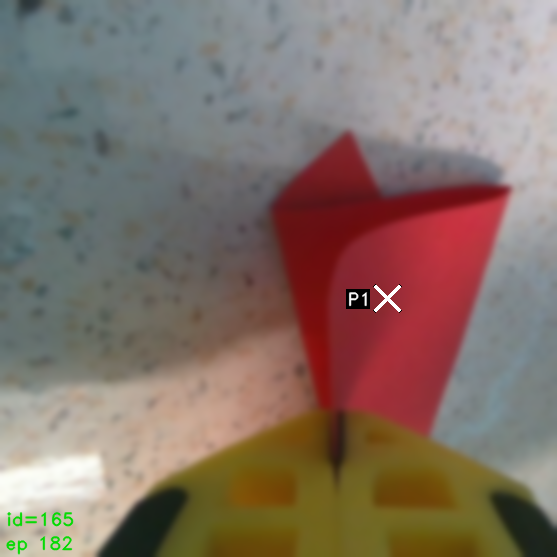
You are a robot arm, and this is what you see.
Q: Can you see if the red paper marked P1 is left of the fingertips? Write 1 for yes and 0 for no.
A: 0
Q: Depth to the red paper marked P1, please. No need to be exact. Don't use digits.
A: thirteen centimetres
